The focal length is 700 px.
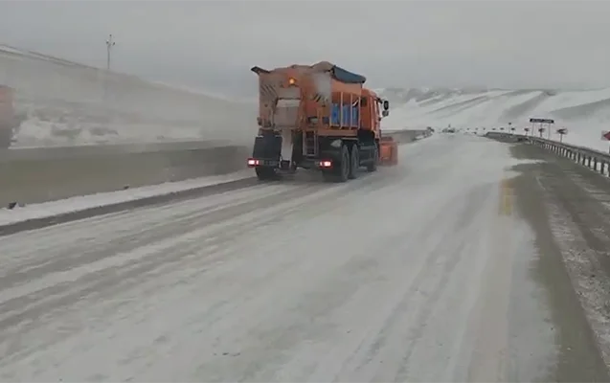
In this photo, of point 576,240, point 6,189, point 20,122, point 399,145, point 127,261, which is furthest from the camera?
point 399,145

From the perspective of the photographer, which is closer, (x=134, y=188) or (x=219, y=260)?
(x=219, y=260)

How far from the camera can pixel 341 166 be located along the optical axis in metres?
20.7

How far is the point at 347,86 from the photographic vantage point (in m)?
22.5

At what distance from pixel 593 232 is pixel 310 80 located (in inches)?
442

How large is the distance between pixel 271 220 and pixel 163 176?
724 cm

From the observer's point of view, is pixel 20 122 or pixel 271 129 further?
pixel 20 122

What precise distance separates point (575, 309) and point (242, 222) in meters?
6.23

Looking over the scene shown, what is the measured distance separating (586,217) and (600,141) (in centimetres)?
7217

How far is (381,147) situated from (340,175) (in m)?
7.66

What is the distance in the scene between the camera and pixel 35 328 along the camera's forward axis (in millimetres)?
5750

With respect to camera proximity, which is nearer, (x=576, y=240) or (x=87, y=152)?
(x=576, y=240)

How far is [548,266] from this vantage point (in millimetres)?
8570

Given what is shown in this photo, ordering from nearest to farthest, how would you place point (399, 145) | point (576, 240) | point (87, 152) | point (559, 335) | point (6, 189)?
point (559, 335) < point (576, 240) < point (6, 189) < point (87, 152) < point (399, 145)

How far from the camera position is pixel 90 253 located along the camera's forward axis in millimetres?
8891

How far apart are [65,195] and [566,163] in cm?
2515

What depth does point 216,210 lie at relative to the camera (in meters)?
13.3

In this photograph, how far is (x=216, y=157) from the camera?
21.9m

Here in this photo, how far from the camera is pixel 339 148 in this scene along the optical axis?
20859 millimetres

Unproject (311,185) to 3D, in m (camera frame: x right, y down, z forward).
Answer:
(0.19, -0.17, 19.53)

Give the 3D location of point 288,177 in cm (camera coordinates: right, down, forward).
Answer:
(-51, -44, 2206)

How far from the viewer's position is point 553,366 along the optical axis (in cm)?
514

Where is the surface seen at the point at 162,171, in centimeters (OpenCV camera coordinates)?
(-375, -52, 1845)
